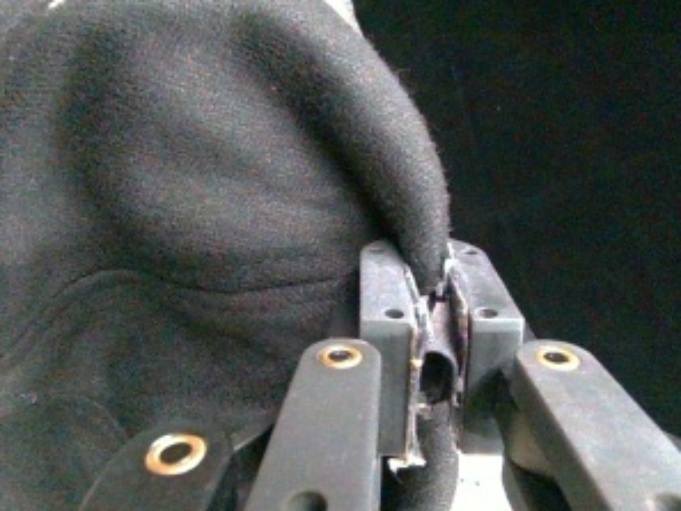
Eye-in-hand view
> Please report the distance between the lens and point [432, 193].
roughly 10.0 cm
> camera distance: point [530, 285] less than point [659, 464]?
no
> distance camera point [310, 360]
roughly 7.2 cm
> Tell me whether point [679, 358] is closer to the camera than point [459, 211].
yes
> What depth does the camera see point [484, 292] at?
roughly 8.9 cm
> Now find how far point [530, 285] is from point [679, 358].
roughly 35.6 cm
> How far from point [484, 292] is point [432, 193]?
roughly 2.4 cm
